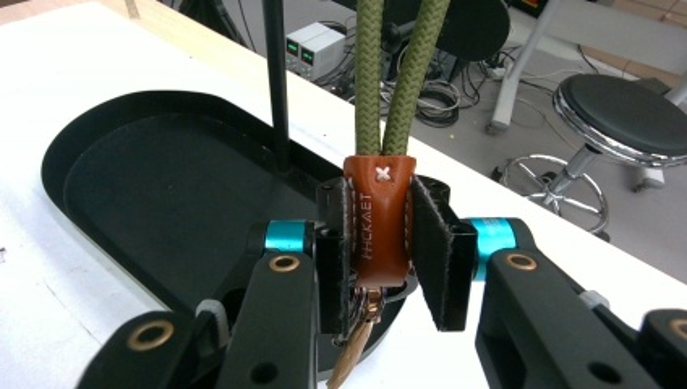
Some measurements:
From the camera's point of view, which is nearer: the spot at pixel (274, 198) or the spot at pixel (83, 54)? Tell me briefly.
The spot at pixel (274, 198), by the look of it.
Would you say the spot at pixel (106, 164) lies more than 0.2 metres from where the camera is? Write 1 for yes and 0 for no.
1
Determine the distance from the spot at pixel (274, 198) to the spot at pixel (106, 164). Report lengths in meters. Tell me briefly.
Straight line: 0.14 metres.
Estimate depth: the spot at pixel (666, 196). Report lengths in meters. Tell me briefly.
It's about 1.35 metres away.
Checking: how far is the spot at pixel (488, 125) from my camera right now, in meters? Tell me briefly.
The depth is 1.49 metres.
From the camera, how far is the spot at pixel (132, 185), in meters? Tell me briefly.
It's about 0.28 metres away.
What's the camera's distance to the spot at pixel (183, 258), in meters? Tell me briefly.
Estimated at 0.25 metres.
